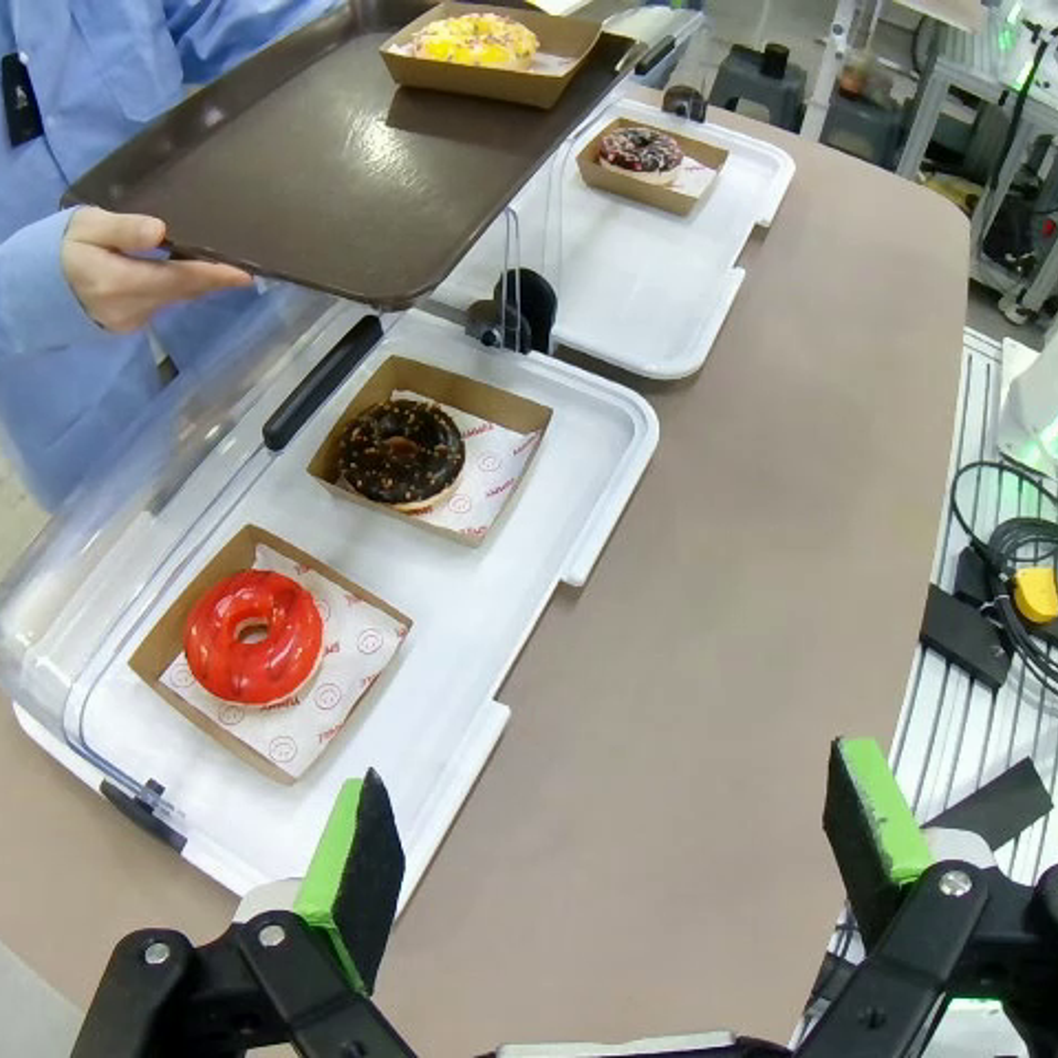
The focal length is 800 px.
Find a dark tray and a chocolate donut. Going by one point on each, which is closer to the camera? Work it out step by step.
Dark tray: at (316, 175), depth ≈ 48.0 cm
Chocolate donut: at (400, 452), depth ≈ 57.1 cm
Compare the depths: 48.0 < 57.1
Closer: dark tray
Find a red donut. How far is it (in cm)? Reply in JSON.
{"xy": [258, 600], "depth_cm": 49.1}
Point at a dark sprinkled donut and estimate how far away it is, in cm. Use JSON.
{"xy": [635, 148], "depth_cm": 80.7}
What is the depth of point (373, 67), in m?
0.568
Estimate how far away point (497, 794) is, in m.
0.476
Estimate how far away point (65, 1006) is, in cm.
104.3
